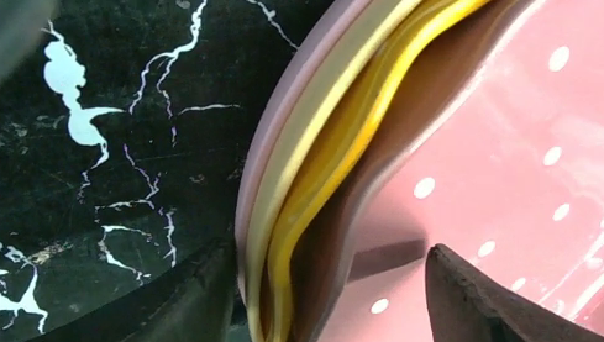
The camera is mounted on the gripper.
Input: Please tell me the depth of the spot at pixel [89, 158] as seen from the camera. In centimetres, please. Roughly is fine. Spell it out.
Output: fourteen centimetres
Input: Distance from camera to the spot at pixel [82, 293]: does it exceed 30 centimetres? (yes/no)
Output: no
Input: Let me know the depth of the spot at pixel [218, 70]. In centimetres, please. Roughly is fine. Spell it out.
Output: fourteen centimetres
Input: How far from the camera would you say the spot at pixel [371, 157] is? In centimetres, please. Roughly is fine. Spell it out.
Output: eleven centimetres
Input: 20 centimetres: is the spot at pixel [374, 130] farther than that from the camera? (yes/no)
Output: no
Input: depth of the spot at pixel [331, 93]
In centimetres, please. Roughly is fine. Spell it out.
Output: ten centimetres
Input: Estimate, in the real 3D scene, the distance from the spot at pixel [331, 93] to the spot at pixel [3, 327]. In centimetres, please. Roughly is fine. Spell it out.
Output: thirteen centimetres
